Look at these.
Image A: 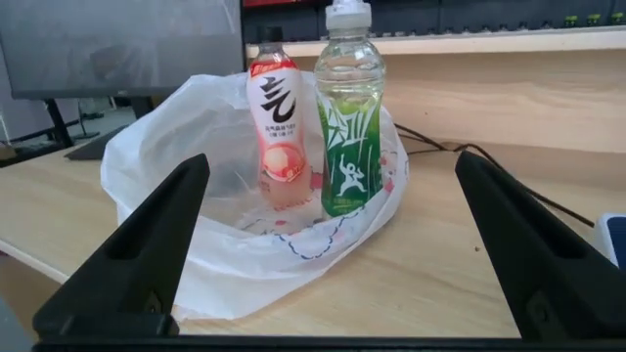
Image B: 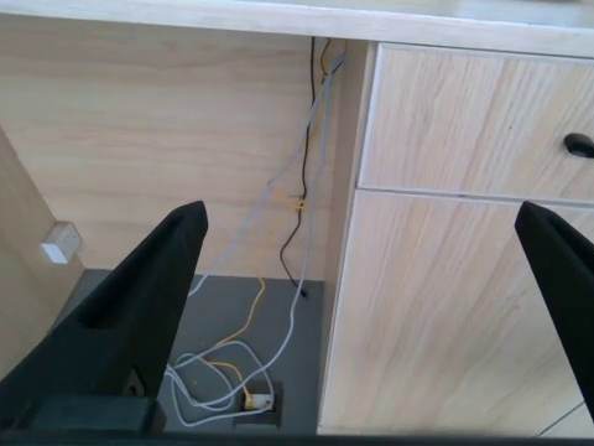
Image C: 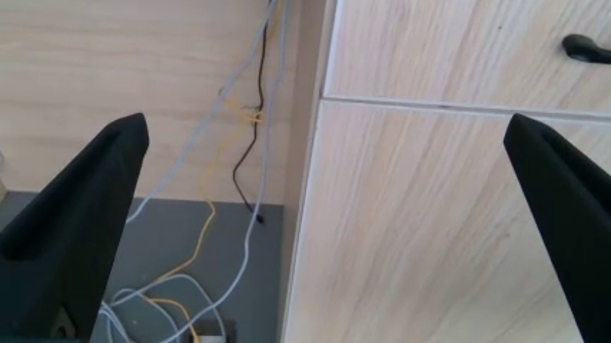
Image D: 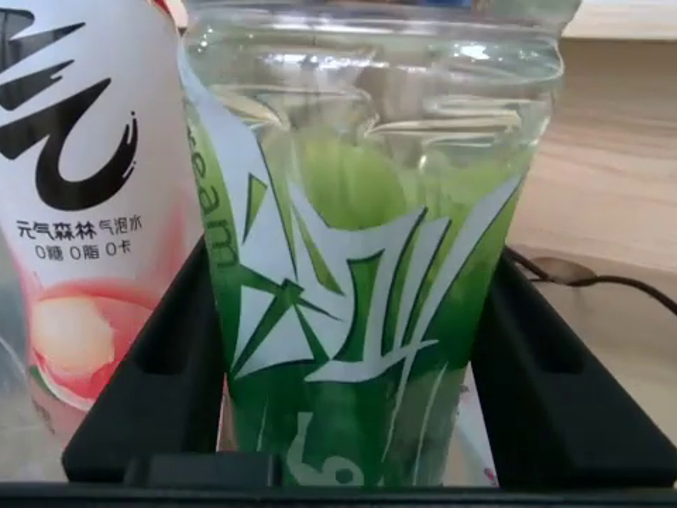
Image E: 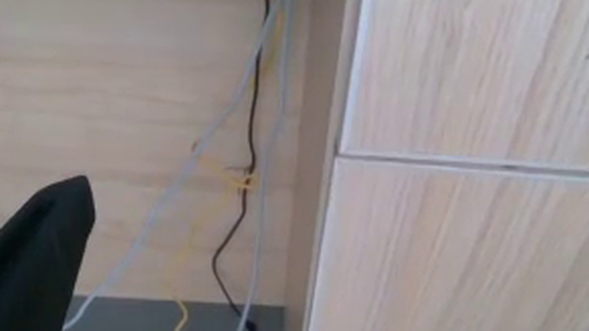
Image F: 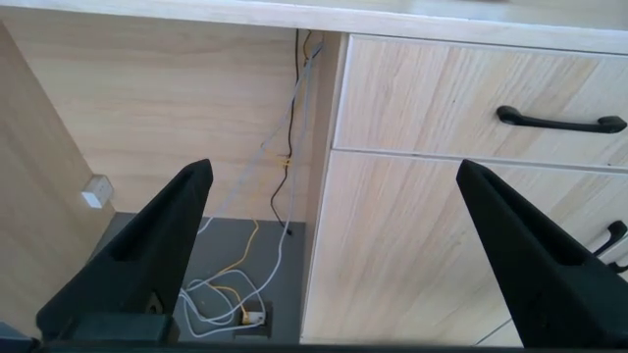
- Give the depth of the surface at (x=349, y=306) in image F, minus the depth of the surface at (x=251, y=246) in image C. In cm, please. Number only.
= -51.4
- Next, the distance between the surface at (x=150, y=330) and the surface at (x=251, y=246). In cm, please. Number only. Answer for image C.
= 28.9
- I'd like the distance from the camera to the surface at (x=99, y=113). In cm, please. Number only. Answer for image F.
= 96.1
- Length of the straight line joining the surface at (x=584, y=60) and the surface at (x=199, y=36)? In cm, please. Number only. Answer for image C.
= 71.4
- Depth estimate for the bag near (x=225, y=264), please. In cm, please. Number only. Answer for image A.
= 28.3
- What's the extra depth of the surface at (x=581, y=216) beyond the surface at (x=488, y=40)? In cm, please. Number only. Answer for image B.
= 9.9
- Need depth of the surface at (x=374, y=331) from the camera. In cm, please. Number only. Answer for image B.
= 54.6
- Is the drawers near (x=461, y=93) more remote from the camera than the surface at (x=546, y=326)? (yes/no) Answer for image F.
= yes
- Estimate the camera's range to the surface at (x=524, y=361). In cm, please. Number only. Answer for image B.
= 57.1
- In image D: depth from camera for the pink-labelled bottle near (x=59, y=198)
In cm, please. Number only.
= 12.1
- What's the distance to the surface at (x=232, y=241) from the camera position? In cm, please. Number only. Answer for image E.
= 115.3
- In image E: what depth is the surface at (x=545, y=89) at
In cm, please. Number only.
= 34.3
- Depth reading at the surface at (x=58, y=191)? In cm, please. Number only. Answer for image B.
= 112.4
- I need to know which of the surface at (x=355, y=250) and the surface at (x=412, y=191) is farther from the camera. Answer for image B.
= surface at (x=355, y=250)
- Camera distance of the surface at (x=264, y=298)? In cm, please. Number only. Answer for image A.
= 25.3
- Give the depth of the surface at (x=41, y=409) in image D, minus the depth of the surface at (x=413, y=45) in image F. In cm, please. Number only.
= -12.6
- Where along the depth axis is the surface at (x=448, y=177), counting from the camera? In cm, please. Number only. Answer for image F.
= 40.2
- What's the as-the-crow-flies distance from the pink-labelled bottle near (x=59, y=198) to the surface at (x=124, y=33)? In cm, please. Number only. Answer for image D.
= 4.8
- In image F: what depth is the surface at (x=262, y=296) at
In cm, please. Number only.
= 110.3
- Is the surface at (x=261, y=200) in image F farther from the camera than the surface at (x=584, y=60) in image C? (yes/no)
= yes
